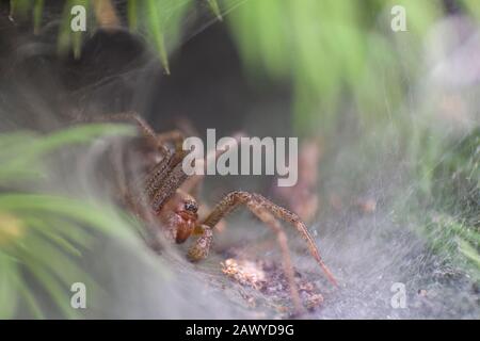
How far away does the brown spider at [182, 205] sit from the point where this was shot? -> 9.8cm
